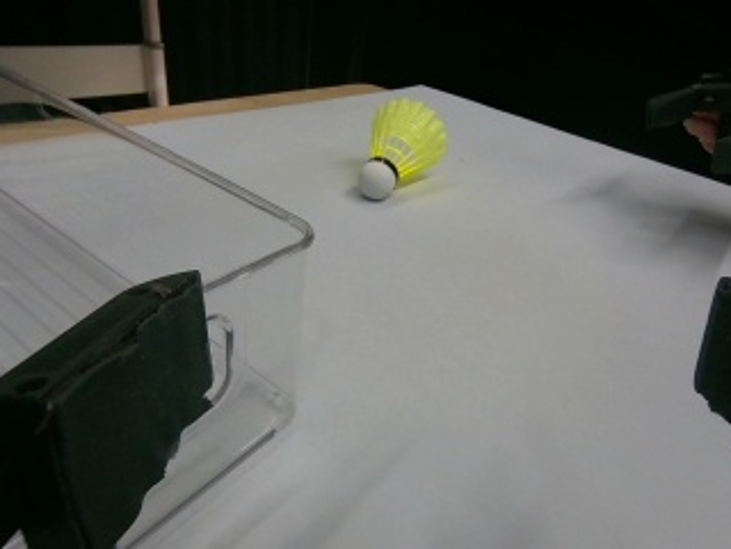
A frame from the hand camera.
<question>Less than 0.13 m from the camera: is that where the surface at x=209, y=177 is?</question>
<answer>no</answer>
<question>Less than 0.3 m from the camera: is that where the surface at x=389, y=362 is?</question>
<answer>yes</answer>
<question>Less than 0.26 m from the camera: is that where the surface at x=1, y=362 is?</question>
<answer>yes</answer>
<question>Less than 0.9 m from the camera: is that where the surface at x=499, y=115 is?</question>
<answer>yes</answer>
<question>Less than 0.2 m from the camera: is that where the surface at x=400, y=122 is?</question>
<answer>no</answer>
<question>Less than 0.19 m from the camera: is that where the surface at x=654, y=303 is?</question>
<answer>no</answer>
